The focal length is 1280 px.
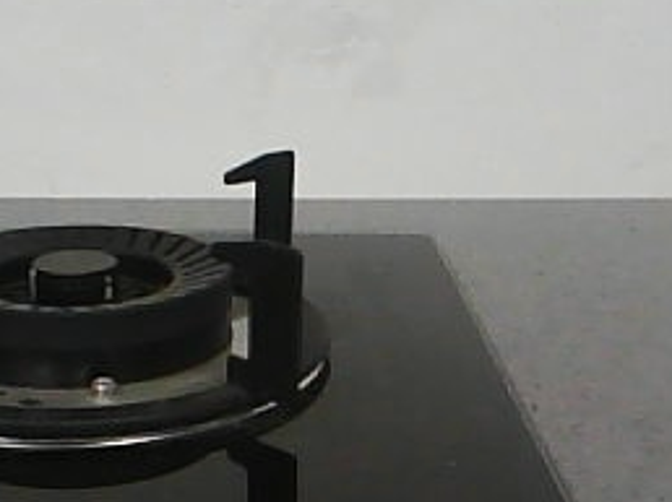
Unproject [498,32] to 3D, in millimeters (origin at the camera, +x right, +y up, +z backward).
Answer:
(87, 117, -720)

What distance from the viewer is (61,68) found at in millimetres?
704

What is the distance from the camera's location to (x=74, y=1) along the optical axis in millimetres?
694

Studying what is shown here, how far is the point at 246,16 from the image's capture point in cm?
70.5

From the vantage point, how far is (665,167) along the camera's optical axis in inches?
29.63

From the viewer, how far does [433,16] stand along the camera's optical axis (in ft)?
2.343

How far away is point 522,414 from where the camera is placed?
41.7 centimetres

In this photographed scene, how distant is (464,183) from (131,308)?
372 mm

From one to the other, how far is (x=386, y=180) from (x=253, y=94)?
9.0cm

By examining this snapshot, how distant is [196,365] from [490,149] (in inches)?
14.10

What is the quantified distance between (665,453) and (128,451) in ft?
0.547

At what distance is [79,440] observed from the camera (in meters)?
0.370

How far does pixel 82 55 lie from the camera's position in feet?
2.308

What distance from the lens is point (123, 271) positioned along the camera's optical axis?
18.86 inches

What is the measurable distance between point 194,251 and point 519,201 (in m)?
0.306

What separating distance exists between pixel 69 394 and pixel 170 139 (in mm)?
346

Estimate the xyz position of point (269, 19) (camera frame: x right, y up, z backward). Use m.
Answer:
(-0.037, 0.124, -0.707)

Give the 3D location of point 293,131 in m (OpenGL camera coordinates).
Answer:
(-0.024, 0.067, -0.727)
